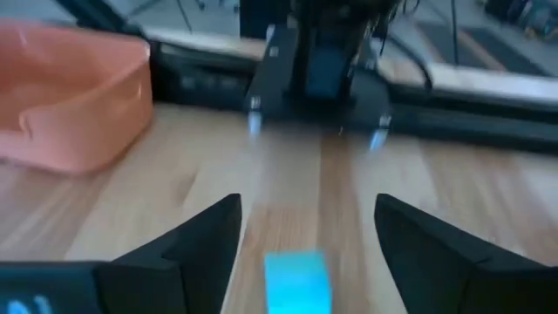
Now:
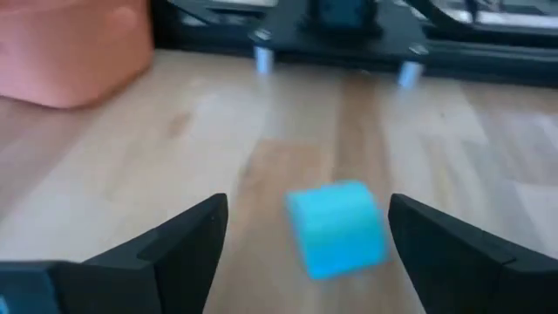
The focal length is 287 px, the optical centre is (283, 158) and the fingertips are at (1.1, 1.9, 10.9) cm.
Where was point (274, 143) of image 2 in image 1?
[266, 207]
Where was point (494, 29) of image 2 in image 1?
[445, 93]
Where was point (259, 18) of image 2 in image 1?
[248, 79]
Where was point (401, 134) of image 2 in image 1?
[370, 197]
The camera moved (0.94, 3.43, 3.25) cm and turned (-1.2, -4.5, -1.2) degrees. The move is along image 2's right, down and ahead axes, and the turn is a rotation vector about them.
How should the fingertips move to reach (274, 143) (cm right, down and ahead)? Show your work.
In image 1: (266, 207)
Lens distortion: small
With the camera's turn undone = (266, 207) rotated by (1.2, 4.5, 1.2) degrees = (288, 201)
Parallax in y = 201 − 143 = 58 px
Pixels from centre = 201 − 158 = 43 px
Depth = (focal length × move down − pixels from centre × move ahead) / parallax = (287 × 3.43 − 43 × 3.25) / 58 = (984.41 − 139.75) / 58 = 844.66 / 58 = 14.6 cm
Right of the camera = (x − centre x) × depth / focal length = (274 − 283) × 14.6 / 287 = -0.5 cm
Down from the camera = (y − centre y) × depth / focal length = (143 − 158) × 14.6 / 287 = -0.8 cm
Offset = (right, down, depth) − fingertips = (-0.5, -0.8, 14.6) − (1.1, 1.9, 10.9) = (-1.6, -2.7, 3.7) cm
Would the fingertips close on that exact spot? no
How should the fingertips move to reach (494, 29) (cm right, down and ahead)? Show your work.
In image 1: (445, 93)
Lens distortion: small
With the camera's turn undone = (445, 93) rotated by (1.2, 4.5, 1.2) degrees = (479, 87)
Parallax in y = 87 − 29 = 58 px
Pixels from centre = 87 − 158 = -71 px
Depth = (focal length × move down − pixels from centre × move ahead) / parallax = (287 × 3.43 − (-71) × 3.25) / 58 = (984.41 − (-230.75)) / 58 = 1215.16 / 58 = 21.0 cm
Right of the camera ≈ 15.7 cm
Down from the camera ≈ -9.6 cm
Offset = (right, down, depth) − fingertips = (15.7, -9.6, 21.0) − (1.1, 1.9, 10.9) = (14.6, -11.5, 10.1) cm
Would the fingertips close on that exact spot? no
